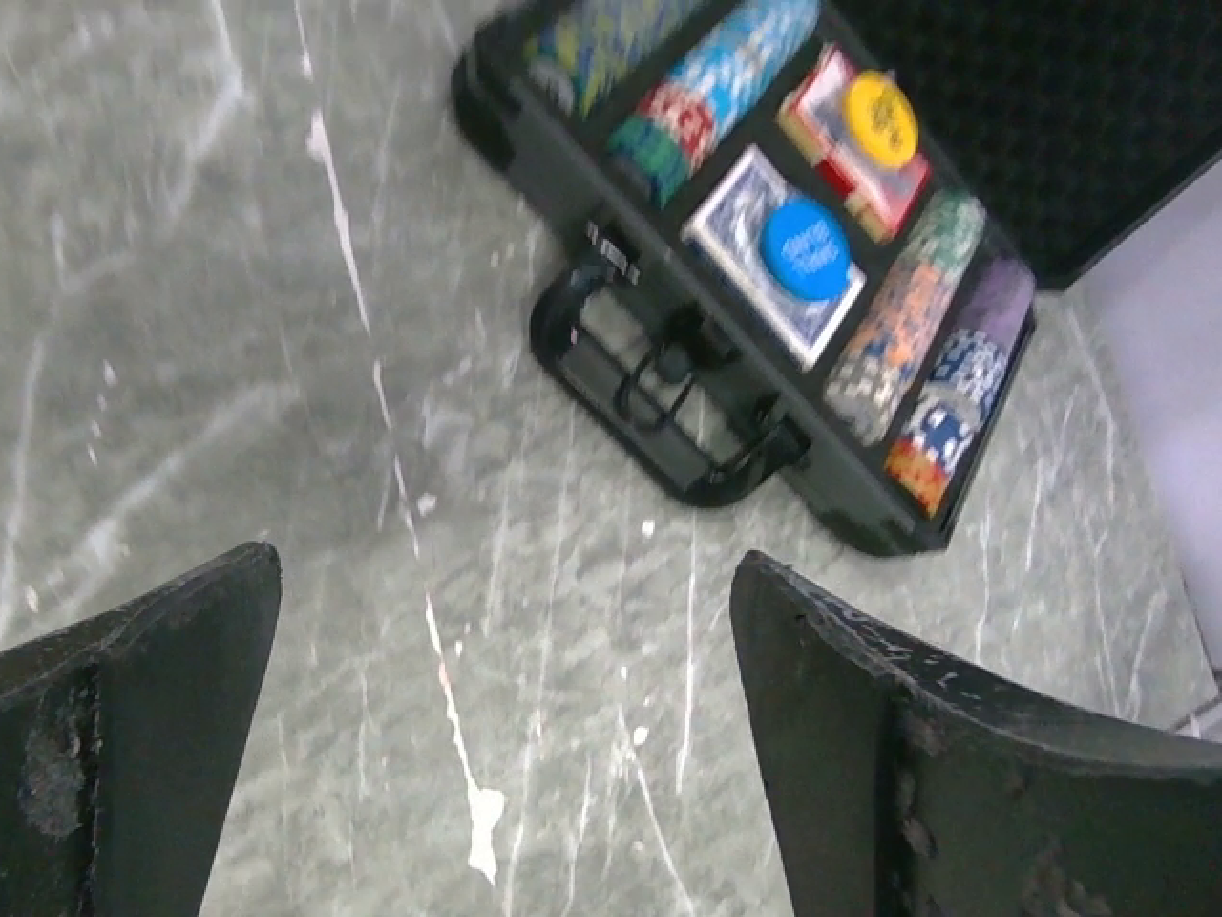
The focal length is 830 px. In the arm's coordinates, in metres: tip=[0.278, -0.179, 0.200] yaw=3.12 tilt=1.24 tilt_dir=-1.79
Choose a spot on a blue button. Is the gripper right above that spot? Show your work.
Blue button: pixel (802, 239)
Going straight down, the gripper lands at: (277, 638)
Gap right in the picture ≈ 0.200 m
Gap up in the picture ≈ 0.182 m
Picture right, in the arm's axes = (cos(yaw), sin(yaw)) = (cos(3.12), sin(3.12)) = (-1.000, 0.022)
Picture up, in the arm's axes = (-sin(yaw), cos(yaw)) = (-0.022, -1.000)
Move = gap right * picture right + gap up * picture up = 0.200 * (-1.000, 0.022) + 0.182 * (-0.022, -1.000) = (-0.204, -0.178) m
New position = tip + move = (0.278, -0.179) + (-0.204, -0.178) = (0.074, -0.357) m
Distance to move = sqrt((-0.204)^2 + (-0.178)^2) = 0.271 m
Lined up (within 0.02 m)? 0.271 >= 0.02, so no
